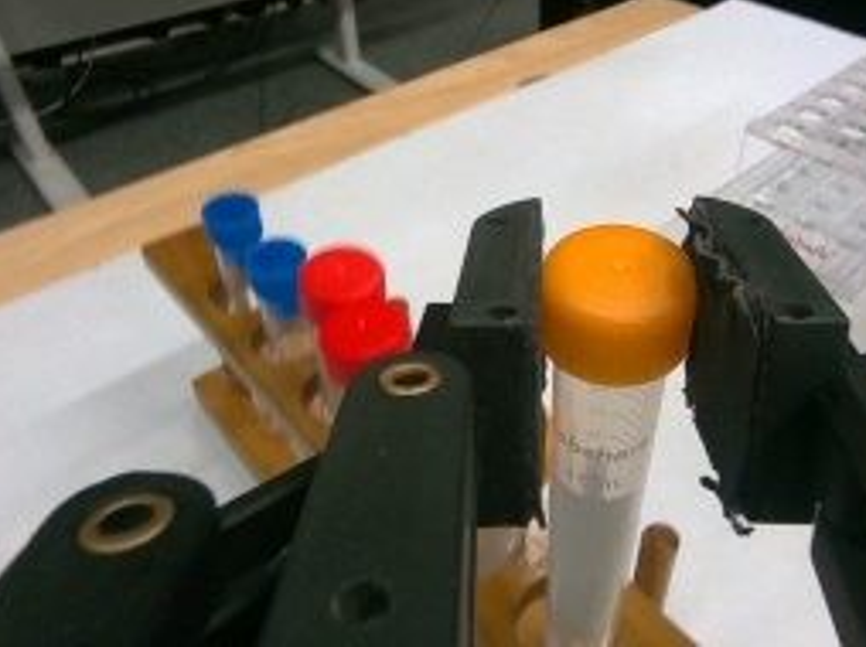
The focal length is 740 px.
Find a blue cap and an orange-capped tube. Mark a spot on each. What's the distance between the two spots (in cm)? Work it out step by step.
Blue cap: at (277, 257), depth ≈ 20.3 cm
Orange-capped tube: at (618, 280), depth ≈ 8.7 cm
Gap across the image ≈ 8.2 cm
Depth gap = 20.3 - 8.7 = 11.6 cm
Total distance = √(gap across the image² + depth gap²) = √(8.2² + 11.6²) = 14.2 cm
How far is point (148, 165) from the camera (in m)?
1.595
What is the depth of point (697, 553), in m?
0.267
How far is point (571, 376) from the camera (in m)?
0.091
